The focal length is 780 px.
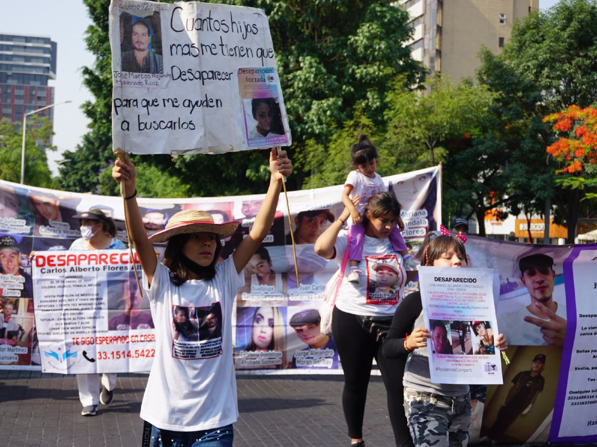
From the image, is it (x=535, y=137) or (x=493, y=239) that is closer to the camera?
(x=493, y=239)

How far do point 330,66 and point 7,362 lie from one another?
59.5ft

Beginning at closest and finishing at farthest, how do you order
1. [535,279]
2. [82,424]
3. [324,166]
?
[535,279] → [82,424] → [324,166]

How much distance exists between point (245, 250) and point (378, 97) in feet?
70.5

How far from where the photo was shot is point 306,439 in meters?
6.29

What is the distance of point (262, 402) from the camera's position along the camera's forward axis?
779 centimetres

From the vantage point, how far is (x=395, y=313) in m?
3.93

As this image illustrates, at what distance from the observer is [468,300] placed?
367 cm

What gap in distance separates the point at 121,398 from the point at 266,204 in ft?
15.9

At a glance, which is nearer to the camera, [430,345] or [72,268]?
[430,345]

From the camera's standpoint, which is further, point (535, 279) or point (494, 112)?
point (494, 112)

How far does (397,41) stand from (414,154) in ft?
13.0

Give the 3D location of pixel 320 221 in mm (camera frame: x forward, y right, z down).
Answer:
(8703, 247, -18)

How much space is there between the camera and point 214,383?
11.2ft

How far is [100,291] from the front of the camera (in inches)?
297

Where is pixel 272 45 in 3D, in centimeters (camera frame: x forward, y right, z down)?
(446, -15, -102)

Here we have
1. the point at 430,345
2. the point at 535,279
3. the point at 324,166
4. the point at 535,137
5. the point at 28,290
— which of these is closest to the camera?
the point at 430,345

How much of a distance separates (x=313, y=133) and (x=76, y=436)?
56.3 ft

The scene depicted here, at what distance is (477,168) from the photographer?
36398 mm

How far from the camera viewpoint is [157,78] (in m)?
4.04

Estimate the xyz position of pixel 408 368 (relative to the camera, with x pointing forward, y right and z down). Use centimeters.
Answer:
(394, 56, 74)

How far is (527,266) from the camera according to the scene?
550 cm

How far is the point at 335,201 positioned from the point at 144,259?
5346 millimetres
